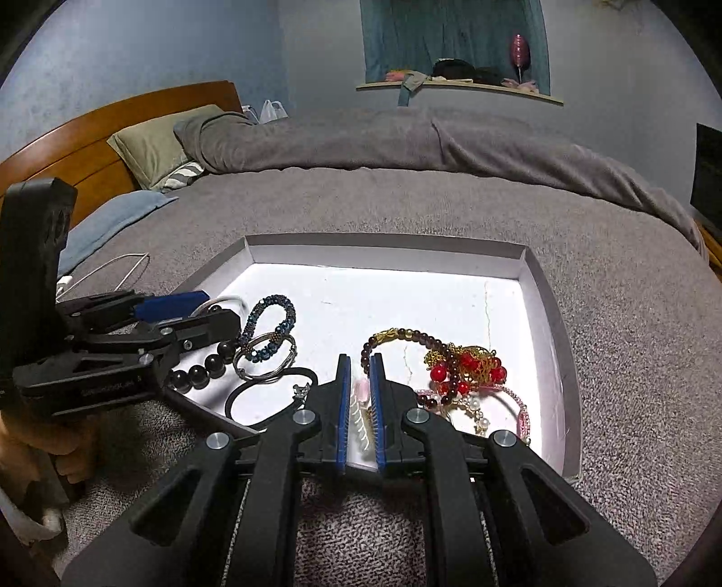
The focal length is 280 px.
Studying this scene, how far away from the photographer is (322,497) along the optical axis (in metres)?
0.105

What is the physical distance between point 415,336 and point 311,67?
252.2 cm

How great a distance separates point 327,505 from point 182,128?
4.580 ft

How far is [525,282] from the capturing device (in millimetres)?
198

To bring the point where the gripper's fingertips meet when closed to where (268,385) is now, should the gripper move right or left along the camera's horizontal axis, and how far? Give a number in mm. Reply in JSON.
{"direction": "left", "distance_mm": 59}

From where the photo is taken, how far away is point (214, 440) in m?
0.065

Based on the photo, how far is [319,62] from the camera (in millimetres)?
1683

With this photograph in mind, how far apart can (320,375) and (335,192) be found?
1.371 ft

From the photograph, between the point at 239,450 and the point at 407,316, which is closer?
the point at 239,450

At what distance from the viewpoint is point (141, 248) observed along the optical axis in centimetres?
43.5

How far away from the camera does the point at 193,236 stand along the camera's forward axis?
0.424m

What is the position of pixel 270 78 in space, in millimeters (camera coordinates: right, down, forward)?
(-708, -1770, 1663)

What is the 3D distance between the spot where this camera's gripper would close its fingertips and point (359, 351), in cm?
5.4

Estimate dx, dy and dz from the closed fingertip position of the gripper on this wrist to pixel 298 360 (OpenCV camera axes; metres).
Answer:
(-0.041, 0.007, 0.053)

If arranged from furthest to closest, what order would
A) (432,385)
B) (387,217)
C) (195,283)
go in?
(387,217), (195,283), (432,385)

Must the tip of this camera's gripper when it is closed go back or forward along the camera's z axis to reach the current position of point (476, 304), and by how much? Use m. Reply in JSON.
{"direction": "forward", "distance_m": 0.074}

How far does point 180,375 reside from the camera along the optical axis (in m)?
0.159

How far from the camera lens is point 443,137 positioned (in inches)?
21.36

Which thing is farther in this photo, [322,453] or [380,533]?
[380,533]

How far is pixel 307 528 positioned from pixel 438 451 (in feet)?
0.271

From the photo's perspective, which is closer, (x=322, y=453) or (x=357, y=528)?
(x=322, y=453)

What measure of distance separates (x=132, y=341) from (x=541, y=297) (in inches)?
9.68

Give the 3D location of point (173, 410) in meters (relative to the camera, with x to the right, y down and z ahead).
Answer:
(-0.127, 0.079, 0.149)

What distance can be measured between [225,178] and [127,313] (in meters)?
0.852

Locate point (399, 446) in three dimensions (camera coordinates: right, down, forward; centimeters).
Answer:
(1.2, 4.3, 7.0)

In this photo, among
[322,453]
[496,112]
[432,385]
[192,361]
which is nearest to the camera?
[322,453]

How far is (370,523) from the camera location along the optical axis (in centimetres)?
9.3
